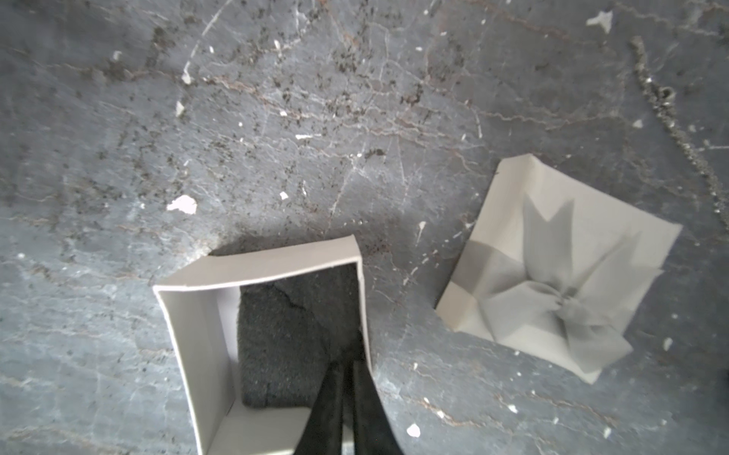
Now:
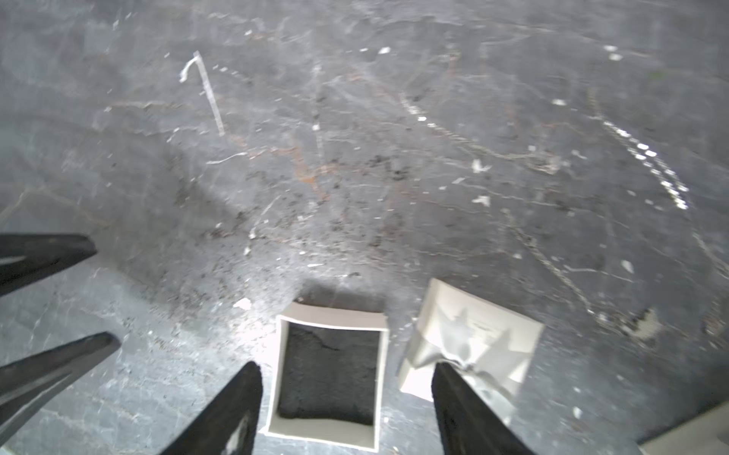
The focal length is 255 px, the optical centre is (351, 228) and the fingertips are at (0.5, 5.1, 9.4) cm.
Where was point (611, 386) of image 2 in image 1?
[716, 309]
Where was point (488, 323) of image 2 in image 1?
[603, 224]
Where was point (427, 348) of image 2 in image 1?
[500, 265]
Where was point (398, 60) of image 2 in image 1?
out of view
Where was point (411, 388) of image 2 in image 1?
[465, 326]
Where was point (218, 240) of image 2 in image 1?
[121, 86]
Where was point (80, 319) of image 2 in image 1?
out of view
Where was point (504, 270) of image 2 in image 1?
[613, 148]
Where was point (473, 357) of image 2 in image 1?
[575, 277]
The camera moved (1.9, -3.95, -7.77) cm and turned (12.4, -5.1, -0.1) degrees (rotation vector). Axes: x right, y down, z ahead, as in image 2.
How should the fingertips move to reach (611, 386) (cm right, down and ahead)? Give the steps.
In image 1: (716, 309)
Lens distortion: small
Without the rotation = (716, 309) rotated by (-12.4, 5.1, 0.1) degrees = (846, 396)
Parallax in x = 846 − 611 = 235 px
Pixels from centre = 846 − 351 = 495 px
Depth = (focal length × move right − pixels from centre × move ahead) ÷ parallax = (255 × 1.9 − 495 × (-7.77)) ÷ 235 = (484.5 − (-3846.15)) ÷ 235 = 4330.65 ÷ 235 = 18.4 cm
Right of the camera ≈ 18.8 cm
Down from the camera ≈ 10.7 cm
From the fingertips = (right, down, depth) − fingertips = (18.8, 10.7, 18.4) − (0.5, 5.1, 9.4) = (18.3, 5.6, 9.0) cm
Would the fingertips close on that exact spot? no
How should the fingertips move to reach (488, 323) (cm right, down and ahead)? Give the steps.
In image 1: (603, 224)
Lens distortion: small
Without the rotation = (603, 224) rotated by (-12.4, 5.1, 0.1) degrees = (659, 283)
Parallax in x = 659 − 488 = 171 px
Pixels from centre = 659 − 351 = 308 px
Depth = (focal length × move right − pixels from centre × move ahead) ÷ parallax = (255 × 1.9 − 308 × (-7.77)) ÷ 171 = (484.5 − (-2393.16)) ÷ 171 = 2877.66 ÷ 171 = 16.8 cm
Right of the camera ≈ 9.1 cm
Down from the camera ≈ 5.9 cm
From the fingertips = (right, down, depth) − fingertips = (9.1, 5.9, 16.8) − (0.5, 5.1, 9.4) = (8.6, 0.8, 7.4) cm
Would the fingertips close on that exact spot? no
